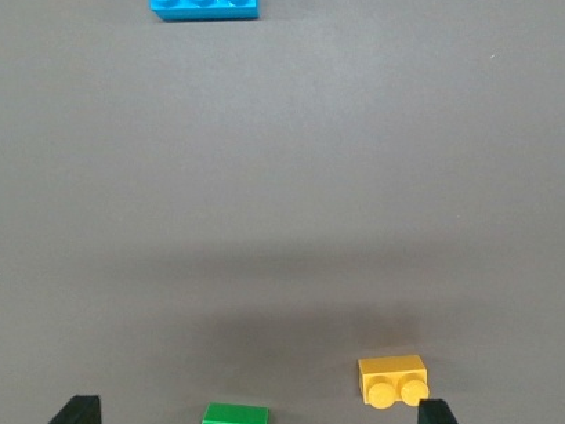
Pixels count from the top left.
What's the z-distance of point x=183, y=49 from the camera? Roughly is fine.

About 51 centimetres.

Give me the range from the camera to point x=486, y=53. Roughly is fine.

About 50 centimetres.

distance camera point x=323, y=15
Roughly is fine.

About 50 centimetres.

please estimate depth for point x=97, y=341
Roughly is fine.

About 55 centimetres.

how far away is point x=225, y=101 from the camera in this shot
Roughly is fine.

About 52 centimetres.

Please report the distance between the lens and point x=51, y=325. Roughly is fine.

About 55 centimetres.

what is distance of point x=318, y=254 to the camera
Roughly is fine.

About 54 centimetres.

